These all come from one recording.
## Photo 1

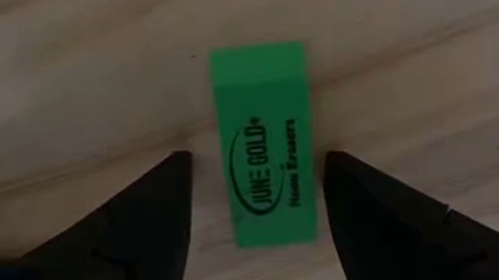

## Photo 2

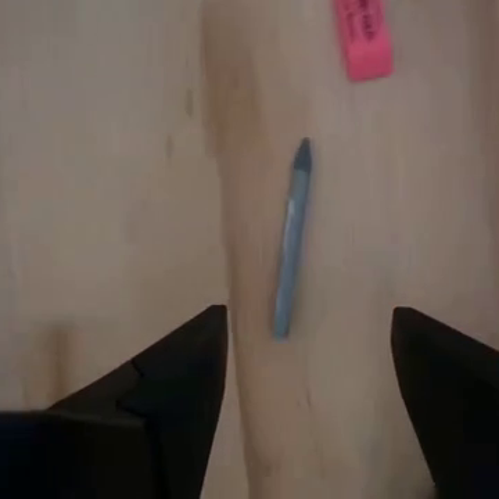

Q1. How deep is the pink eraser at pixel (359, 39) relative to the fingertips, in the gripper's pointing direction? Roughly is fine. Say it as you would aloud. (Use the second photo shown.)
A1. one hundred thirty-two millimetres

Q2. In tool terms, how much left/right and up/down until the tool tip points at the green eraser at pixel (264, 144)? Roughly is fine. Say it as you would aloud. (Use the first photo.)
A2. left by one millimetre and up by eleven millimetres

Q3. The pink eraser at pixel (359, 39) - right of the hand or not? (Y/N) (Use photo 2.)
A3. Y

